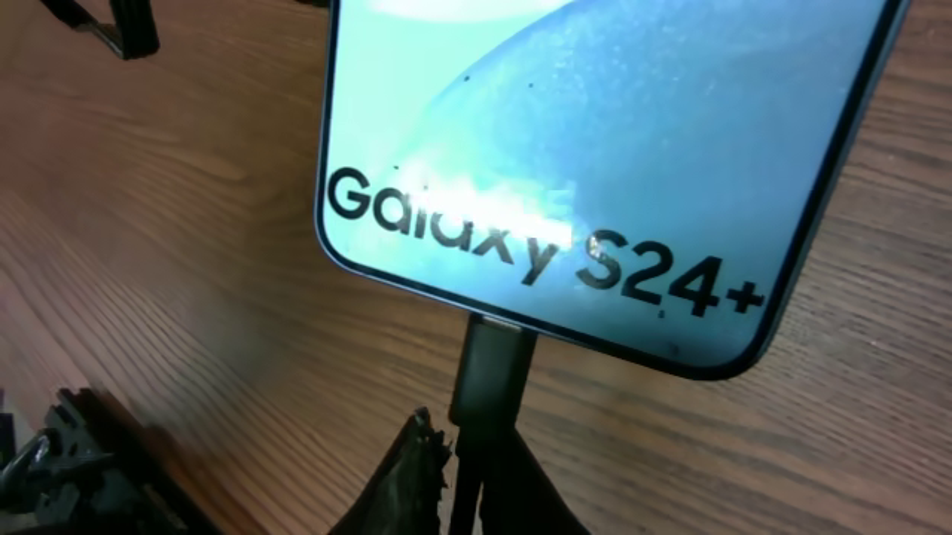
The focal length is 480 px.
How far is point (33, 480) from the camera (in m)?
0.333
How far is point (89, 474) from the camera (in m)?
0.312
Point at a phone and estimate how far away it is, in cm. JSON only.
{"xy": [583, 147], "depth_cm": 6.6}
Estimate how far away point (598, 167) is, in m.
0.066
